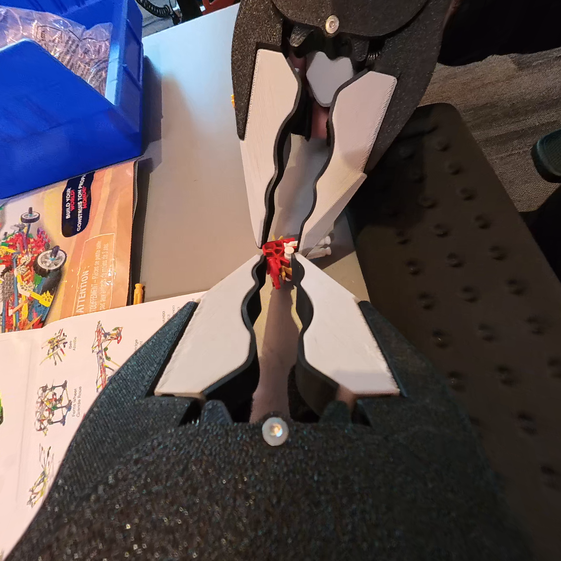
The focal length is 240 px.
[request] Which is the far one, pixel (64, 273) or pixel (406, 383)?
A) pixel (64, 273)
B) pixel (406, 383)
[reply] A) pixel (64, 273)
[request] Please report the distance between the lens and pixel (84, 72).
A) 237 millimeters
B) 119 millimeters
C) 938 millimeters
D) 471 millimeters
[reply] A) 237 millimeters
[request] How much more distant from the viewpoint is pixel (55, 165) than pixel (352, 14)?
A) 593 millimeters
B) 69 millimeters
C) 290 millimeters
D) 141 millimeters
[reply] D) 141 millimeters
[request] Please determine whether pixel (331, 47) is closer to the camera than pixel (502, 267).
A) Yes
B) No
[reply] A) Yes
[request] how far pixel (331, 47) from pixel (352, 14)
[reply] 15 millimeters
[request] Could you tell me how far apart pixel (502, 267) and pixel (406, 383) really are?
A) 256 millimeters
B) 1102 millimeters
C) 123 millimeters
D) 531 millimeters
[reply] C) 123 millimeters
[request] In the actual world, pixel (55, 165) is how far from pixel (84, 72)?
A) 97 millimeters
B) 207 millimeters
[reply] A) 97 millimeters
